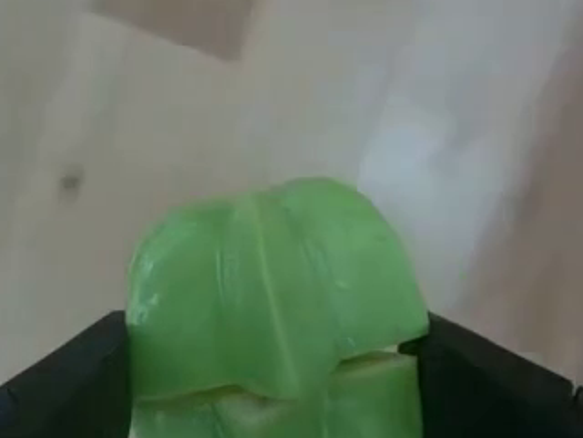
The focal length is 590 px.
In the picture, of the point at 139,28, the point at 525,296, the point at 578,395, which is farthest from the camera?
the point at 525,296

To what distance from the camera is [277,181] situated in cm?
17.7

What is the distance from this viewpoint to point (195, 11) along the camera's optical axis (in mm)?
170

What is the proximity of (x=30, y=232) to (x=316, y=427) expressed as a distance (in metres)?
0.116

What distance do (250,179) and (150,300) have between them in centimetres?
8.8

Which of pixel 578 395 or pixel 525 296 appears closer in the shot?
pixel 578 395

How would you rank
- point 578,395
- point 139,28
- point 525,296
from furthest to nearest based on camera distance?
point 525,296
point 139,28
point 578,395

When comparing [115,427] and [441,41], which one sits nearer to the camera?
[115,427]

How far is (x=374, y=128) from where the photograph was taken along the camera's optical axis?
17.9 centimetres

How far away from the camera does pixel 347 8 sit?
175 millimetres

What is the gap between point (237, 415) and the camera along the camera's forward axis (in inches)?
3.56

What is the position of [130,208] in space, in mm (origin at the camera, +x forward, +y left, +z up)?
(172, 48, 3)

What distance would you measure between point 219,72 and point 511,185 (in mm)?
93

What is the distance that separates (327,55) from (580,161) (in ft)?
0.268

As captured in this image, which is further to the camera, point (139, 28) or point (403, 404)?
point (139, 28)

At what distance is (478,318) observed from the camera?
0.188 metres

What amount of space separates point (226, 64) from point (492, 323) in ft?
0.367

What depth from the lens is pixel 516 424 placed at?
7.5cm

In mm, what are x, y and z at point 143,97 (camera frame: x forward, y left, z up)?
(170, 44, 35)

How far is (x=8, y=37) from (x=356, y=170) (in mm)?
109

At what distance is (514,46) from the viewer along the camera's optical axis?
0.598ft

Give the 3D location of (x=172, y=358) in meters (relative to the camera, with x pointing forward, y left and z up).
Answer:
(0.092, 0.019, -0.022)

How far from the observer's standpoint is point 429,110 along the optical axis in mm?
181
